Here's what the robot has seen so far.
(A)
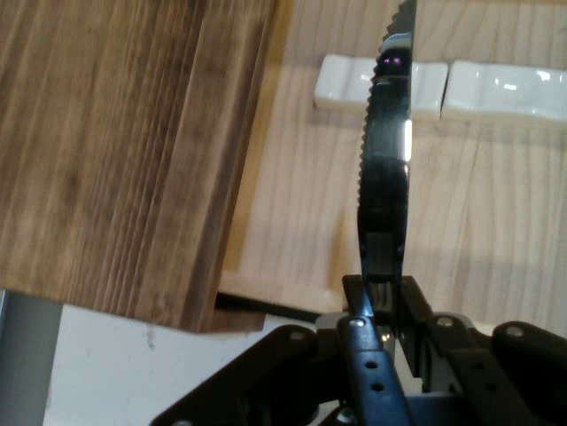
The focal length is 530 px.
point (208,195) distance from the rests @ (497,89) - 9.5 inches.
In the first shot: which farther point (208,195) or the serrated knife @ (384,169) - Point (208,195).
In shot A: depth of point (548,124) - 16.3 inches.
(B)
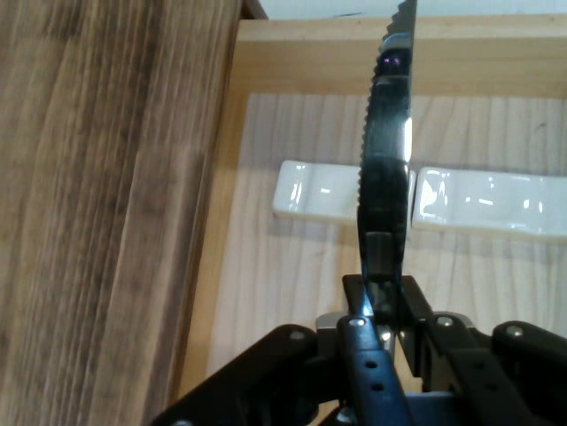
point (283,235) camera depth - 17.0 inches.
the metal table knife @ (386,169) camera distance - 6.3 inches.
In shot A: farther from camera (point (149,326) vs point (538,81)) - Point (149,326).
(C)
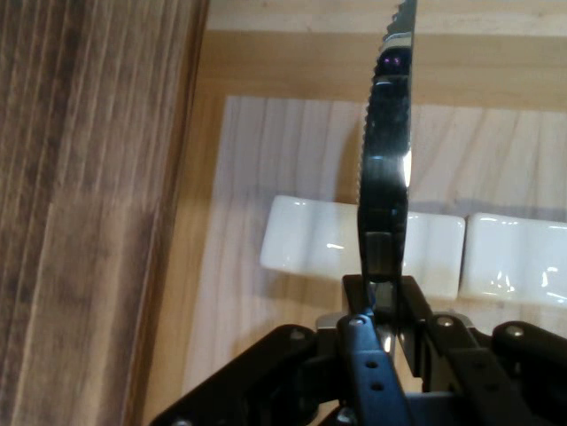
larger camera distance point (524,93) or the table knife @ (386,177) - Point (524,93).
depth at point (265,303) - 12.3 inches.
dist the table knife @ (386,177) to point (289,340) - 2.3 inches.
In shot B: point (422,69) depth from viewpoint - 14.9 inches.
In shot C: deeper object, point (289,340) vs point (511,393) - Point (289,340).
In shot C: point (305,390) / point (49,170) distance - 6.2 inches.
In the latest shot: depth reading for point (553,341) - 5.1 inches.
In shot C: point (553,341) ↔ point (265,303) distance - 7.9 inches.
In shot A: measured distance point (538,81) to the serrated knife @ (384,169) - 12.5 inches.
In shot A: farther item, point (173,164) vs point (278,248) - Point (278,248).
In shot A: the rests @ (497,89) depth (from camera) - 16.6 inches.
